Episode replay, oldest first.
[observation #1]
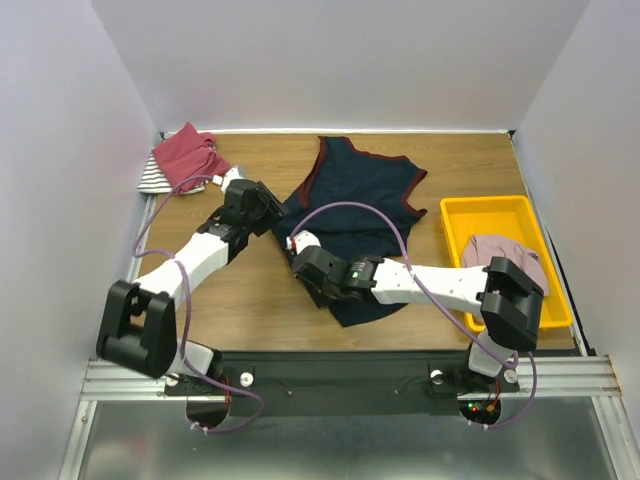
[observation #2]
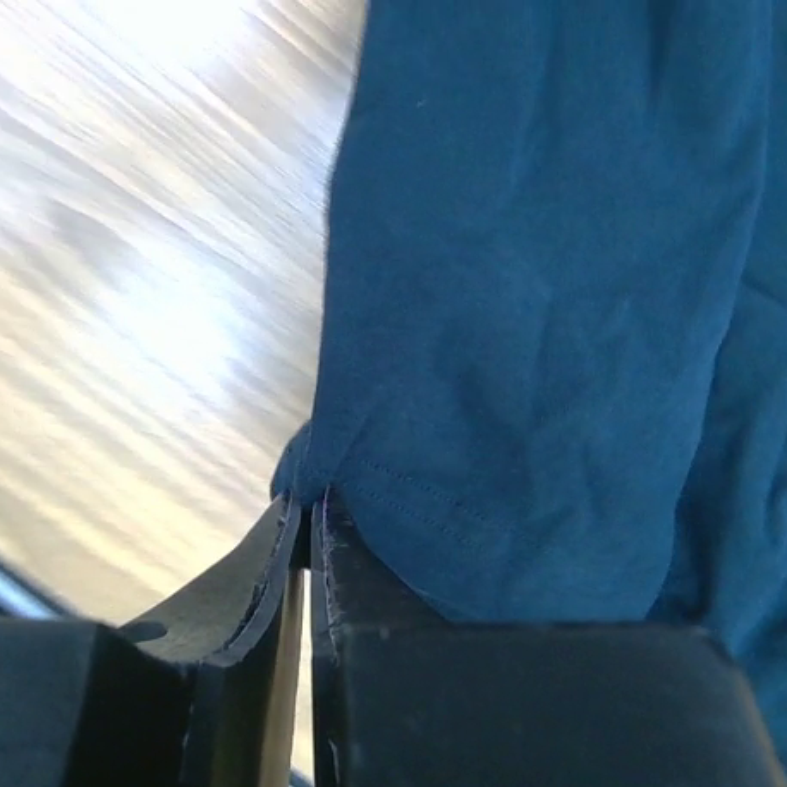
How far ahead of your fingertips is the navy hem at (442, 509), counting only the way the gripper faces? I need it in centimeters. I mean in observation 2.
3.3
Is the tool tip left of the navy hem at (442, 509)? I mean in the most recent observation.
yes
